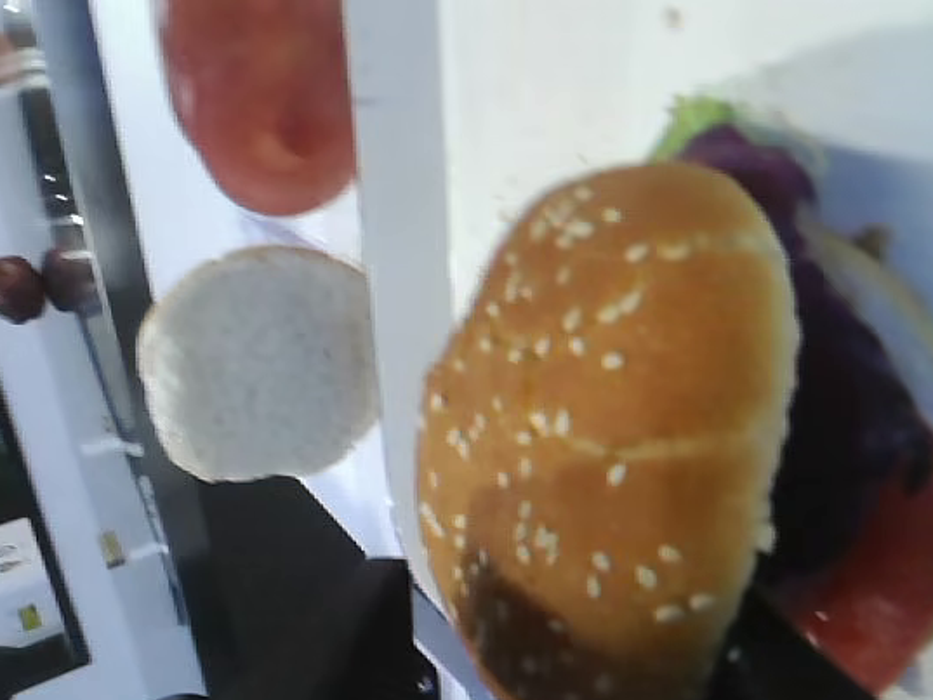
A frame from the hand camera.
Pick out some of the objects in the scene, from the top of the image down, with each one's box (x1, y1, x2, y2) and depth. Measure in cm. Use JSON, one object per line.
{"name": "red tomato", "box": [162, 0, 356, 215], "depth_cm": 23.9}
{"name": "purple lettuce", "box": [676, 122, 933, 580], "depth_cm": 11.4}

